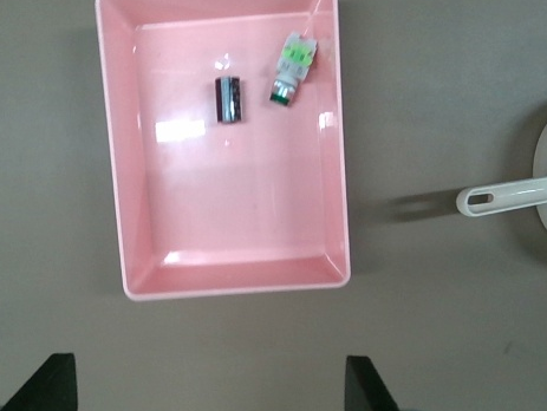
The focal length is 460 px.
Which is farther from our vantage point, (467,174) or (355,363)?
(467,174)

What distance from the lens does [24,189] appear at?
557 mm

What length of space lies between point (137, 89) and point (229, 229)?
0.209 m

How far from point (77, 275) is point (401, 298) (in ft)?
1.367

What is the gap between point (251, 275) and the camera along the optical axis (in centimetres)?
53.2

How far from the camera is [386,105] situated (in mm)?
574

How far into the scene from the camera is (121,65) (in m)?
0.508

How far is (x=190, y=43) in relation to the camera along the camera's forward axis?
1.819 feet

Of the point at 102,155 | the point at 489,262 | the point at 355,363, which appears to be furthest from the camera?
the point at 489,262

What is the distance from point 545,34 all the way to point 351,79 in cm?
23.9

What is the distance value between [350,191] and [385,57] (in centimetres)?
16.9

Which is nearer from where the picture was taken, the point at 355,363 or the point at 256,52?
the point at 355,363

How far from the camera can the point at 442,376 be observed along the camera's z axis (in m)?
0.611

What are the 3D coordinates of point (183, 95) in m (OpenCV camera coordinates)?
(-0.111, -0.136, 0.560)

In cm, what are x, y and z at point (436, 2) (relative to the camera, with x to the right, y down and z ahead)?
(19.5, -24.4, 56.6)

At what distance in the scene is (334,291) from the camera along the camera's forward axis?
1.942ft

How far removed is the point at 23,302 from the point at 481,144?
617mm

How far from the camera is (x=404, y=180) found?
58.4 centimetres

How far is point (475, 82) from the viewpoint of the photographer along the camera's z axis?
22.73 inches

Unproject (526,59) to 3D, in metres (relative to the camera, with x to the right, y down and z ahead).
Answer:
(0.306, -0.178, 0.578)

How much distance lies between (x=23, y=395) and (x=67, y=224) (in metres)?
0.489

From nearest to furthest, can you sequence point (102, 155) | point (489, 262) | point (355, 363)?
point (355, 363) < point (102, 155) < point (489, 262)
